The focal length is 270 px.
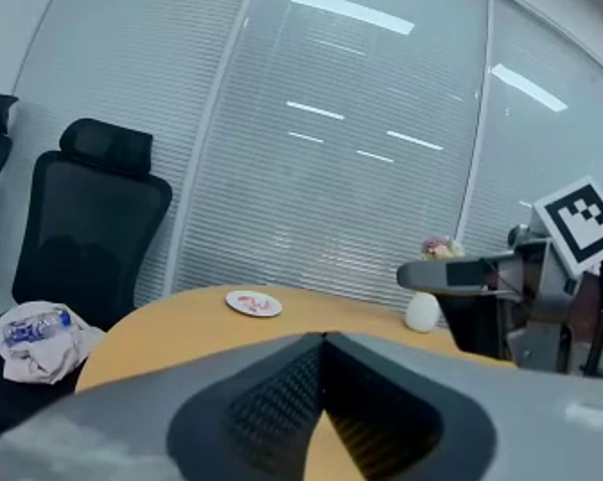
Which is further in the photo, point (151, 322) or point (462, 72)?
point (462, 72)

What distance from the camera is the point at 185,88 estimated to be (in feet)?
2.867

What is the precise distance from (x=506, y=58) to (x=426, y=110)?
0.577 metres

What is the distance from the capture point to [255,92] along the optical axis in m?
0.902

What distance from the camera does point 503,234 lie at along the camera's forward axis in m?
1.039

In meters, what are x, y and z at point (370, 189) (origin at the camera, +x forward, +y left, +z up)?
(0.983, -0.260, 0.189)

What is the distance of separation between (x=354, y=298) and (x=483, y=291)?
88.2 cm

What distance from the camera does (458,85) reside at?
912mm

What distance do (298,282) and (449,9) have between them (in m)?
1.376

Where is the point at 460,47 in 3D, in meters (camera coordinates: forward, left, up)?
(0.881, -0.700, 0.819)

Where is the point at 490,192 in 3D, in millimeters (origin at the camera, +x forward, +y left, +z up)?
(1001, -812, 179)

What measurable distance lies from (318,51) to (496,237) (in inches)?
42.96

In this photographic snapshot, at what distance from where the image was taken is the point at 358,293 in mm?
1052

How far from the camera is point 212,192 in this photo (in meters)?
0.972

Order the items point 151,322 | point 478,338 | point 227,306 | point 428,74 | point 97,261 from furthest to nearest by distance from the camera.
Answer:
point 428,74 > point 97,261 > point 227,306 > point 151,322 > point 478,338

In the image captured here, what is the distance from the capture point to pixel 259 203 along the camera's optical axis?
98.3 centimetres

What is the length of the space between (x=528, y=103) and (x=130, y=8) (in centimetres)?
188.6

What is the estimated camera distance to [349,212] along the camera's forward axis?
99.7 centimetres

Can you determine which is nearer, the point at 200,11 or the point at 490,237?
the point at 200,11

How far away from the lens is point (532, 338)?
0.167 meters

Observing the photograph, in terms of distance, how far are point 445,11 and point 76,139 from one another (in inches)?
62.97

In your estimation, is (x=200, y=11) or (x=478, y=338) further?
(x=200, y=11)

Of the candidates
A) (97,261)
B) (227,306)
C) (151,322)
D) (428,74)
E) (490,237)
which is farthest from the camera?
(490,237)
